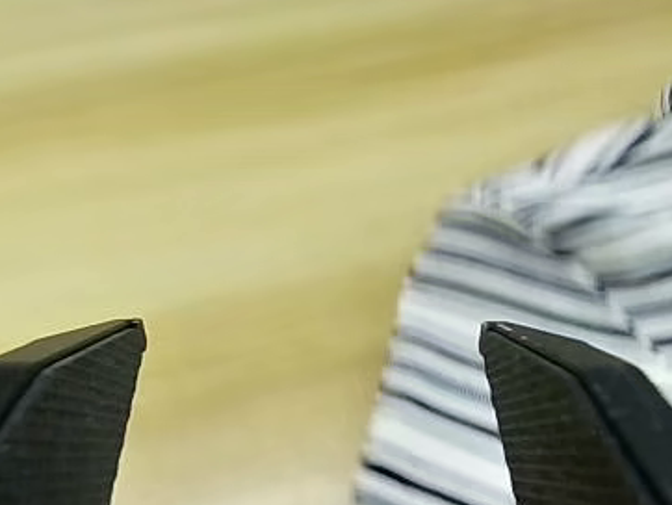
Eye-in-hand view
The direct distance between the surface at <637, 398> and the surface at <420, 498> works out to 63 mm.
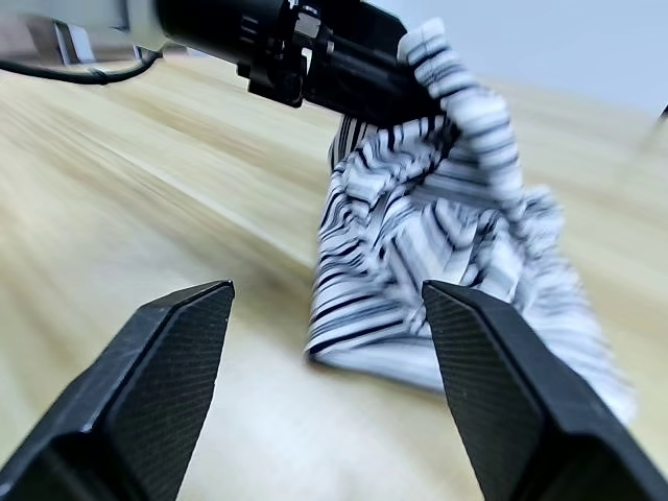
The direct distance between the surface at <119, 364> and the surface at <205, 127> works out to 401 mm.
